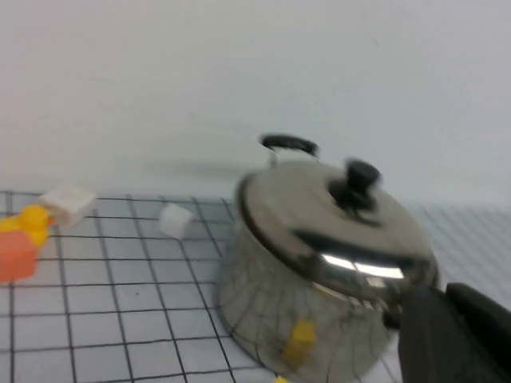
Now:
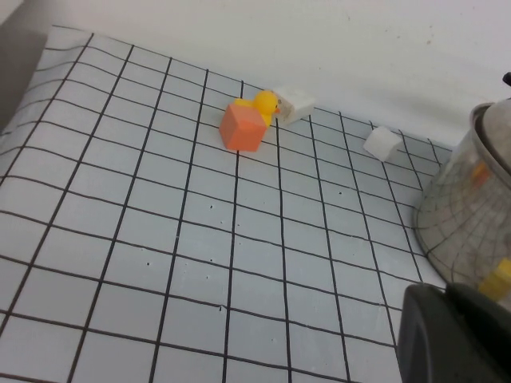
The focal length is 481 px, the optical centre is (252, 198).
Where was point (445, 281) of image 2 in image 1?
[252, 358]
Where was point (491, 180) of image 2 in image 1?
[262, 260]
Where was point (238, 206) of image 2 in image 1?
[17, 353]
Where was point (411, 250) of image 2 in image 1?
[217, 334]
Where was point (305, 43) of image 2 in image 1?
[71, 139]
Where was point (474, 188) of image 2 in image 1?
[252, 267]
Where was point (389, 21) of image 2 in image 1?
[151, 105]
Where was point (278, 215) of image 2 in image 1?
[66, 346]
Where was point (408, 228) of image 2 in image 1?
[212, 309]
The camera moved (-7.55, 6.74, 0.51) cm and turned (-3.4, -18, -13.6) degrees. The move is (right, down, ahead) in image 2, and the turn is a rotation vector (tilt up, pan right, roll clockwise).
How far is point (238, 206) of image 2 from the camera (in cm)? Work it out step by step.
Same point in image 1: (17, 353)
Lens distortion: small
Corrected for the turn = (17, 353) rotated by (3.4, 18, 13.6) degrees = (162, 272)
Disparity in x = 162 − 238 = -76 px
Pixels from centre = 162 − 252 = -90 px
Depth = (focal length × move right − pixels from centre × move ahead) ÷ disparity = (481 × (-7.55) − (-90) × 0.51) ÷ (-76) = (-3631.55 − (-45.9)) ÷ (-76) = -3585.65 ÷ (-76) = 47.2 cm
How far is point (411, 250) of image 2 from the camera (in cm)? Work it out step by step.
Same point in image 1: (217, 334)
Lens distortion: small
Corrected for the turn = (217, 334) rotated by (3.4, 18, 13.6) degrees = (340, 312)
Disparity in x = 340 − 411 = -71 px
Pixels from centre = 340 − 252 = 88 px
Depth = (focal length × move right − pixels from centre × move ahead) ÷ disparity = (481 × (-7.55) − 88 × 0.51) ÷ (-71) = (-3631.55 − 44.88) ÷ (-71) = -3676.43 ÷ (-71) = 51.8 cm
